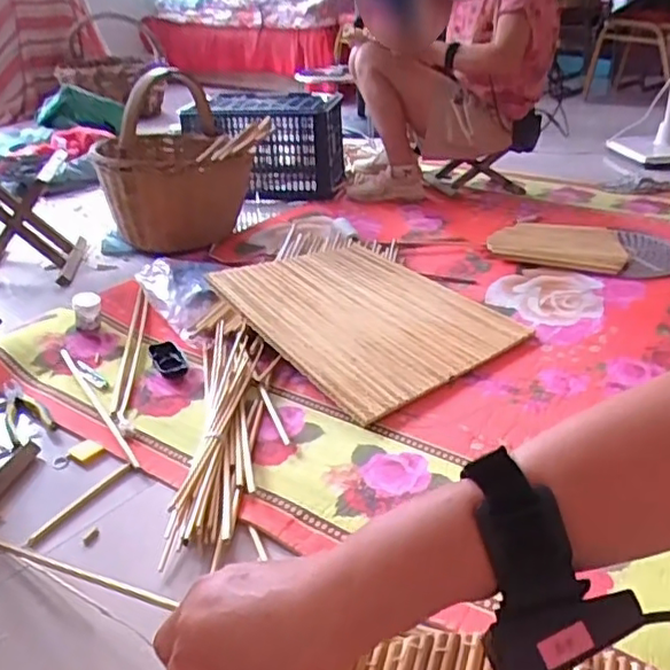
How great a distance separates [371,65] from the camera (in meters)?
1.746

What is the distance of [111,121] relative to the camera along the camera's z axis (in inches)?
106.01

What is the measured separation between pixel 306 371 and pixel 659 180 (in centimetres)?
137.5

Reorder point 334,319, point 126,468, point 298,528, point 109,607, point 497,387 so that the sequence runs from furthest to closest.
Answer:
1. point 334,319
2. point 497,387
3. point 126,468
4. point 298,528
5. point 109,607

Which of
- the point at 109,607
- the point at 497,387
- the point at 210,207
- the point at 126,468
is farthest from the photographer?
the point at 210,207

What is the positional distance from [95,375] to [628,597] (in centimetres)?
105.8

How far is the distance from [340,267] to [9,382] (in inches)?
26.15

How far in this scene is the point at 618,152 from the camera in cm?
207.1

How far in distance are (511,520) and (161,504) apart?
71.4 cm

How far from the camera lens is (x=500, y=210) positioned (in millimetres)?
1750

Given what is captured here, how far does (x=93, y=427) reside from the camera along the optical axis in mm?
1069

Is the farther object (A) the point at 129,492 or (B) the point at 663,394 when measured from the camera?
(A) the point at 129,492

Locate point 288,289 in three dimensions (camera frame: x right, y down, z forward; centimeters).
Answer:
(-9.0, -8.8, 130.9)

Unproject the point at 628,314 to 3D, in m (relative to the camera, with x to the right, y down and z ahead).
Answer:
(0.583, -0.040, 1.338)

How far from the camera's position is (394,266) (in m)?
1.440

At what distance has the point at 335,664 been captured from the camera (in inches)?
12.06

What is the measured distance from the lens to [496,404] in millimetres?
1102

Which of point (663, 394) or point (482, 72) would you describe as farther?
point (482, 72)

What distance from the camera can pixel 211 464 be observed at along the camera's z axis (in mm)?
952

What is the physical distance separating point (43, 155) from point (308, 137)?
3.153 feet

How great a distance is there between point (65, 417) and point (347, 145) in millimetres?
1597

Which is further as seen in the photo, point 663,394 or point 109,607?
point 109,607

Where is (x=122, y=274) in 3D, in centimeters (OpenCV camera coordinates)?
(-49.4, -14.0, 156.2)
